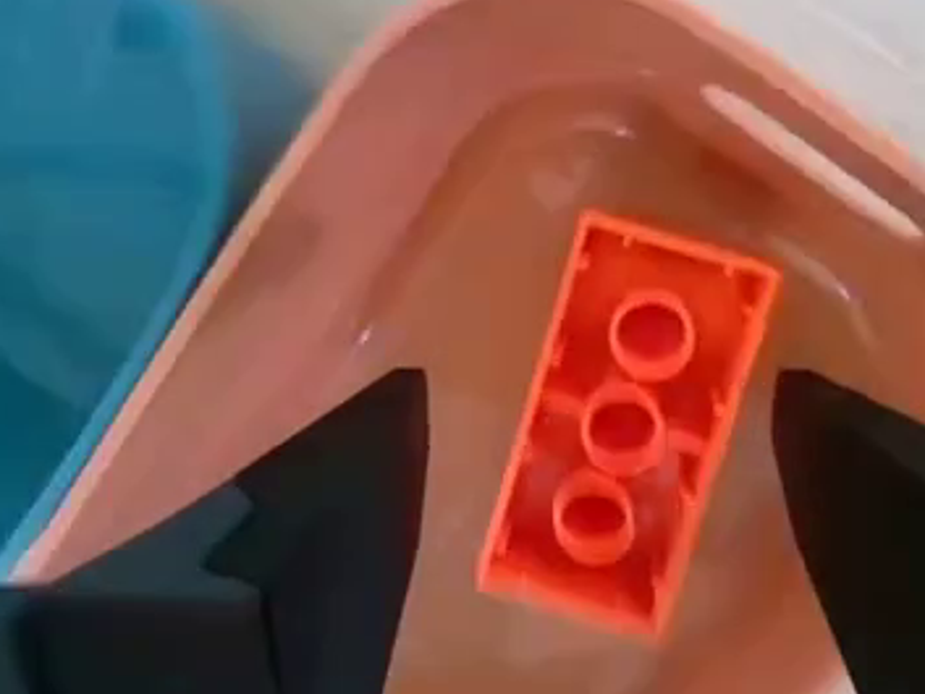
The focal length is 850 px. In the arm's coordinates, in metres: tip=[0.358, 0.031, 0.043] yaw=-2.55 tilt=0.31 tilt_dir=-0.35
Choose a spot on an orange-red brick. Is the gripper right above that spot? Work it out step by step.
Orange-red brick: at (624, 425)
Going straight down, the gripper lands at: (620, 375)
Gap right in the image ≈ 0.001 m
Gap up in the image ≈ -0.008 m
Image right, in the arm's axes = (cos(yaw), sin(yaw)) = (cos(-2.55), sin(-2.55)) = (-0.830, -0.558)
Image up, in the arm's axes = (-sin(yaw), cos(yaw)) = (0.558, -0.830)
Move = gap right × image right + gap up × image up = 0.001 × (-0.830, -0.558) + (-0.008) × (0.558, -0.830) = (-0.005, 0.006) m
Target = tip + move = (0.358, 0.031) + (-0.005, 0.006) = (0.353, 0.037) m
Distance to move = √((-0.005)² + 0.006²) = 0.008 m
Lined up (within 0.02 m)? 0.008 < 0.02, so yes
